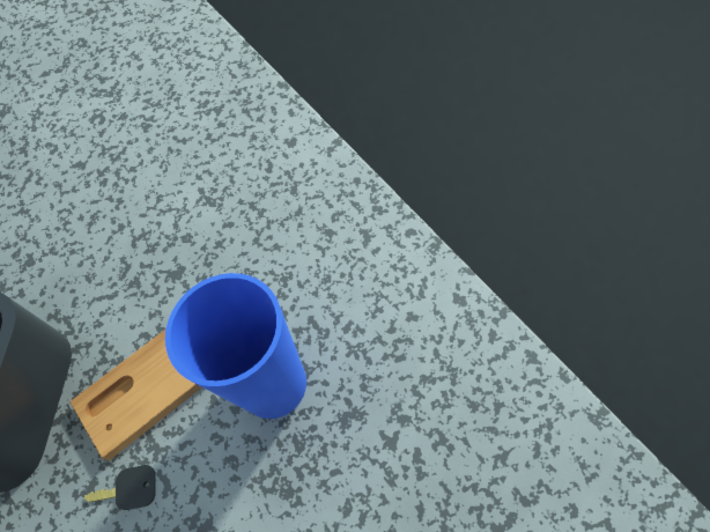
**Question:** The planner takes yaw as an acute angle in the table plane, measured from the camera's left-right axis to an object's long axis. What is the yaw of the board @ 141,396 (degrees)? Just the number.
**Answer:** 38

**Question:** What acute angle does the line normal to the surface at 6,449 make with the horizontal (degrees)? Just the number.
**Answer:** 0

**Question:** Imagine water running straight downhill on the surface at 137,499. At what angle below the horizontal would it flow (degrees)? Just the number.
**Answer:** 0

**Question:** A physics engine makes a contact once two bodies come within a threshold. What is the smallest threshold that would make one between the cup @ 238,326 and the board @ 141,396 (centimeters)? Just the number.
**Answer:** 1.3

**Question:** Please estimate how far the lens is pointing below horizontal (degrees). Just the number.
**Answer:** 62

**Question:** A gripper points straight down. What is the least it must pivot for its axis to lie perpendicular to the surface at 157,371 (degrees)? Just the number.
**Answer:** 0

